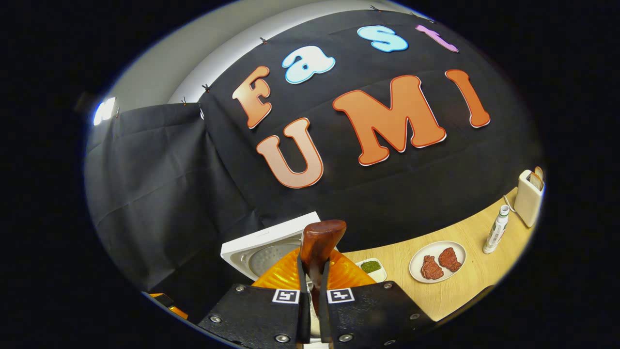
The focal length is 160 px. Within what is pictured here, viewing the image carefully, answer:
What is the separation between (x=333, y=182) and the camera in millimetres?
630

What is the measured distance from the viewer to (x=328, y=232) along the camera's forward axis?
0.084 metres

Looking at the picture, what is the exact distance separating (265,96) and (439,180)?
0.850 metres

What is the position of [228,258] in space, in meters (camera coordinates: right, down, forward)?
(-0.157, 0.172, 0.226)

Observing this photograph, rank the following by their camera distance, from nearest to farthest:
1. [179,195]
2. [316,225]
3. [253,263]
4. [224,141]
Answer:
1. [316,225]
2. [253,263]
3. [179,195]
4. [224,141]

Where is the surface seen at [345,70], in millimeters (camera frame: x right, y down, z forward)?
(131, -466, 447)

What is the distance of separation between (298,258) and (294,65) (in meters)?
0.753

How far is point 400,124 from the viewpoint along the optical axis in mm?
446

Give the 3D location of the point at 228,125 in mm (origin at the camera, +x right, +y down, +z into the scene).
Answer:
(-476, -342, 758)

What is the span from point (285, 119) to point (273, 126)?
0.071 metres

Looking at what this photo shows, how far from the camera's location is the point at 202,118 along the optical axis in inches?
31.41

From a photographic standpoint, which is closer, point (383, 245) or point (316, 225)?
point (316, 225)

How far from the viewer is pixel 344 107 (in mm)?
500

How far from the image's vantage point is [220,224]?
67.8 cm

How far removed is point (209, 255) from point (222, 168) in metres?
0.564

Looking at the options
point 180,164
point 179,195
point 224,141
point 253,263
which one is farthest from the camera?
point 224,141

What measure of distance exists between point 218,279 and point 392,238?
2.893 feet

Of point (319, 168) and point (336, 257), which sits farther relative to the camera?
point (319, 168)

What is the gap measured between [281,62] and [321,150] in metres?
0.523

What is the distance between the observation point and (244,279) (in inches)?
24.02

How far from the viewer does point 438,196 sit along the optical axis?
467 millimetres

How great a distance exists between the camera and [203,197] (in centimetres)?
66.1
